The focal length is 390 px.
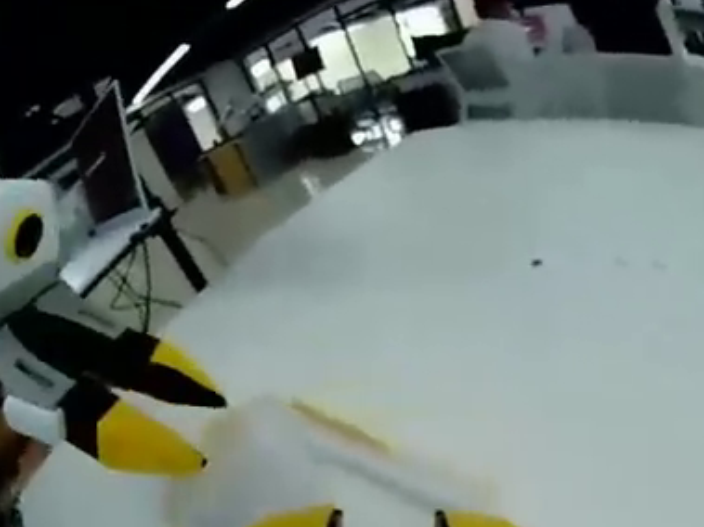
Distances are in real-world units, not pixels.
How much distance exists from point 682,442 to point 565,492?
8.5 cm

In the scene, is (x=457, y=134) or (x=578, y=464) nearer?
(x=578, y=464)

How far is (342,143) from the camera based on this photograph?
504.2 centimetres

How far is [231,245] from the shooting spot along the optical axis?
11.206ft

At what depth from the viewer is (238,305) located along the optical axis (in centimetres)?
52.0

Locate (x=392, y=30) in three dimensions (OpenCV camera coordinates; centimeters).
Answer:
(47.9, -322.0, 468.5)

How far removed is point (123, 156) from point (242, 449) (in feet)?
1.689

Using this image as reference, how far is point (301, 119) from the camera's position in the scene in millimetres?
5133

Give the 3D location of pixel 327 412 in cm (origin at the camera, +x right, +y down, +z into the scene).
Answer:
(-2.0, 11.7, 29.3)

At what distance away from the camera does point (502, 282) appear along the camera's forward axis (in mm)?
352

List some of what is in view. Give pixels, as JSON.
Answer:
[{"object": "container", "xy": [309, 500]}]

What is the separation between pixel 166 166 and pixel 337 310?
217.39 inches

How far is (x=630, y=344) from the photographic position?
0.234 meters

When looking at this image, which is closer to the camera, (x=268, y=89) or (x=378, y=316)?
(x=378, y=316)

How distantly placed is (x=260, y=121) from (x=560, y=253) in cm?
520.6

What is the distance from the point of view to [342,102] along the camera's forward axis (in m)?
4.946

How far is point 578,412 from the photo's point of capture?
209 mm
